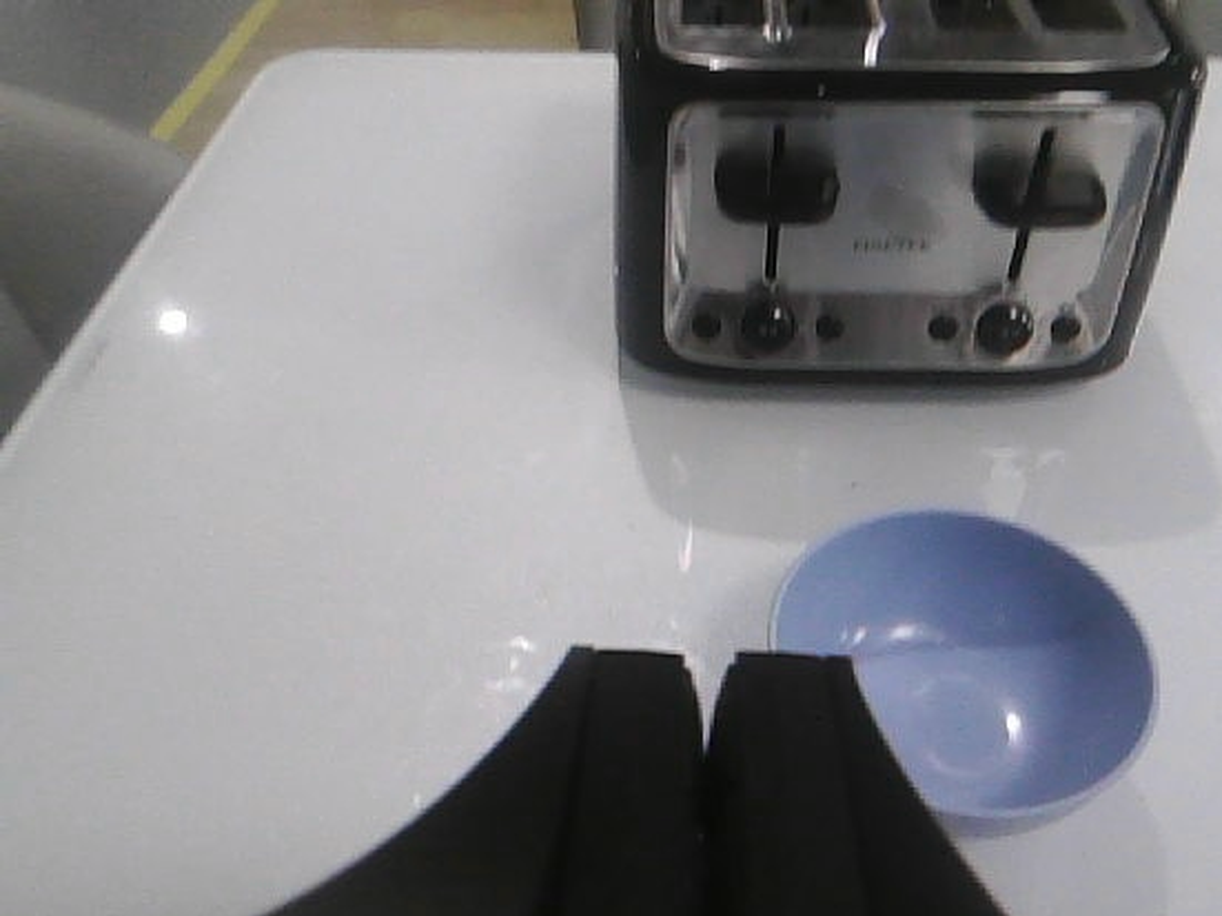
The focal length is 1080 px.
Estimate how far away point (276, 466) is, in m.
0.53
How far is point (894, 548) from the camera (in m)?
0.44
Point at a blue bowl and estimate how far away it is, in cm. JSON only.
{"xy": [1003, 666], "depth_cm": 43.9}
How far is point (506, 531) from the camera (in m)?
0.50
